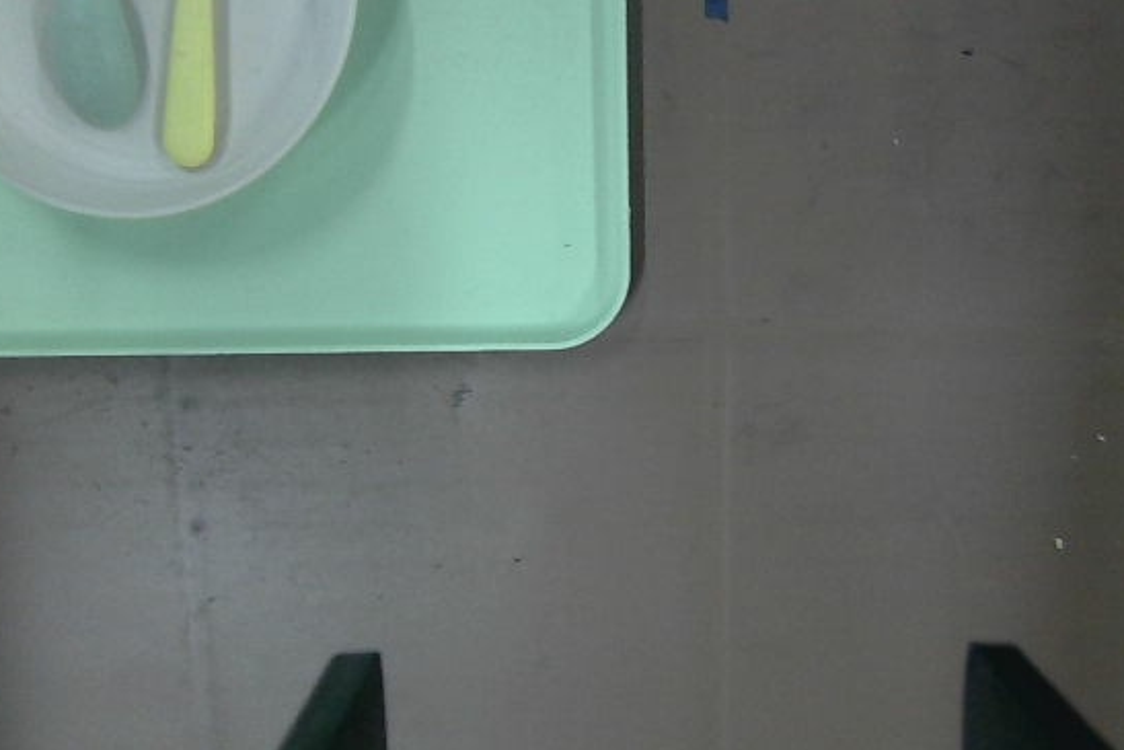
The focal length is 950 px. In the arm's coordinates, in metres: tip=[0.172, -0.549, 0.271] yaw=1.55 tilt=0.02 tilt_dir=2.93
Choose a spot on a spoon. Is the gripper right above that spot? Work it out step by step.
Spoon: at (93, 44)
Spot straight below the gripper: (627, 408)
Error right in the image ~ -0.223 m
Error up in the image ~ 0.164 m
Image right, in the arm's axes = (cos(yaw), sin(yaw)) = (cos(1.55), sin(1.55)) = (0.021, 1.000)
Image up, in the arm's axes = (-sin(yaw), cos(yaw)) = (-1.000, 0.021)
Move = error right * image right + error up * image up = -0.223 * (0.021, 1.000) + 0.164 * (-1.000, 0.021) = (-0.169, -0.220) m
New position = tip + move = (0.172, -0.549) + (-0.169, -0.220) = (0.003, -0.769) m
Length of the move = sqrt((-0.169)**2 + (-0.220)**2) = 0.277 m
Lined up (within 0.02 m)? 0.277 >= 0.02, so no
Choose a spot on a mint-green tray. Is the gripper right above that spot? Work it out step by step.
Mint-green tray: at (451, 212)
Spot straight below the gripper: (627, 408)
Error right in the image ~ -0.075 m
Error up in the image ~ 0.089 m
Image right, in the arm's axes = (cos(yaw), sin(yaw)) = (cos(1.55), sin(1.55)) = (0.021, 1.000)
Image up, in the arm's axes = (-sin(yaw), cos(yaw)) = (-1.000, 0.021)
Move = error right * image right + error up * image up = -0.075 * (0.021, 1.000) + 0.089 * (-1.000, 0.021) = (-0.091, -0.073) m
New position = tip + move = (0.172, -0.549) + (-0.091, -0.073) = (0.081, -0.622) m
Length of the move = sqrt((-0.091)**2 + (-0.073)**2) = 0.117 m
Lined up (within 0.02 m)? 0.117 >= 0.02, so no
